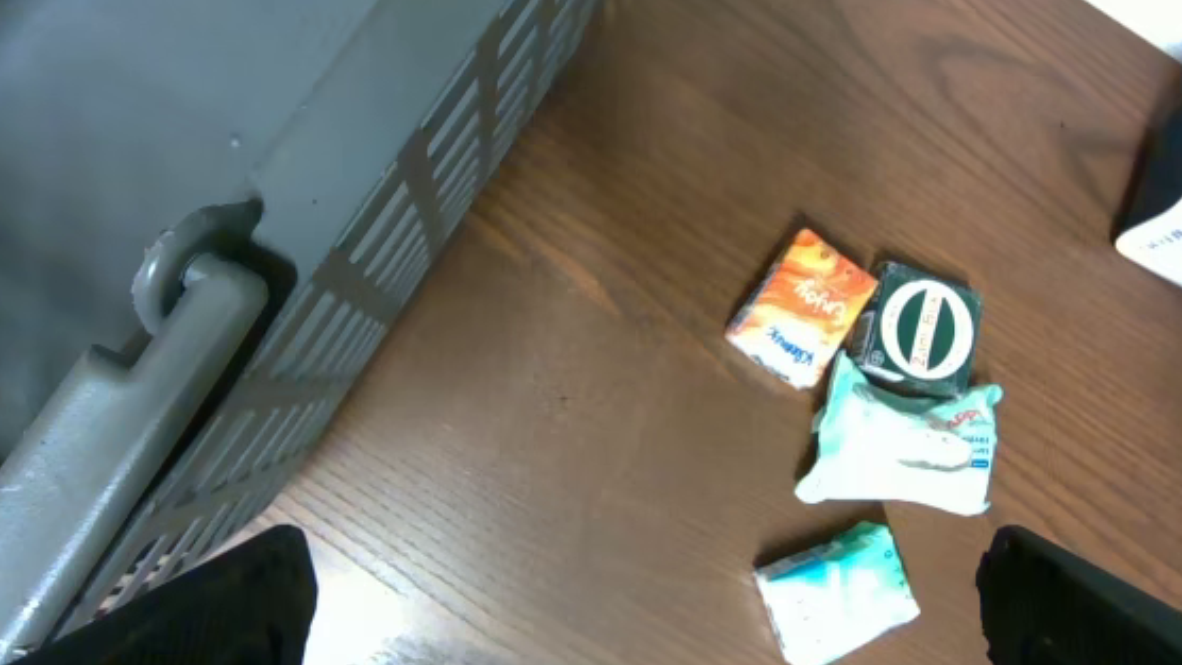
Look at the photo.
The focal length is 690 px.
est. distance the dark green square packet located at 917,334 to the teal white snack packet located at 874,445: 7.0 cm
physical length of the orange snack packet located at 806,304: 7.4 cm
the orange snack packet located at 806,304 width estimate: 5.2 cm
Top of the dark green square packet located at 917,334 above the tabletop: 2.6 cm
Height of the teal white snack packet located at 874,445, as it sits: 3.7 cm
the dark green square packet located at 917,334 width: 6.9 cm
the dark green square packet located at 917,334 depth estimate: 38.6 cm
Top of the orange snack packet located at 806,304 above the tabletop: 3.2 cm
